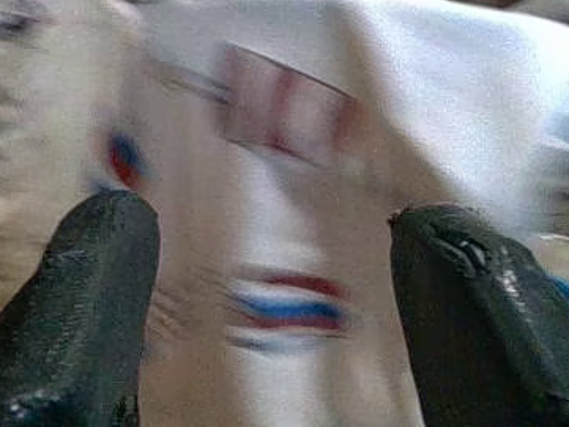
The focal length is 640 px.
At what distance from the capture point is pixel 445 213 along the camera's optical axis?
9.2 cm

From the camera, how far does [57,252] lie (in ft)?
0.257

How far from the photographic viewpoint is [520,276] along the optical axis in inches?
2.96

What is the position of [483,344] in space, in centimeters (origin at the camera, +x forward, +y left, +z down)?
(7.3, -2.1, 1.4)

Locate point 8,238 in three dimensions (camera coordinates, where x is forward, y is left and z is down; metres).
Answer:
(0.818, 0.366, 0.035)

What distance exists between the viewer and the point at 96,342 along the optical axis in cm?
6.4

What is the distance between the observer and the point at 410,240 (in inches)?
3.68

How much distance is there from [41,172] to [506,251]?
0.830m

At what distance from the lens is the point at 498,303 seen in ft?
0.237

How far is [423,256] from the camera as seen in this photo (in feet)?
0.292

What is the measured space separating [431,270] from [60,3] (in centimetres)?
88.5

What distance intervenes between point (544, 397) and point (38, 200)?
0.848 metres

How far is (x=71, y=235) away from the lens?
8.1 cm

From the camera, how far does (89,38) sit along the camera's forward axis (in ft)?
2.900

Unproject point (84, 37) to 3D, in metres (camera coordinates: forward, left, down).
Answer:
(0.880, 0.287, -0.252)
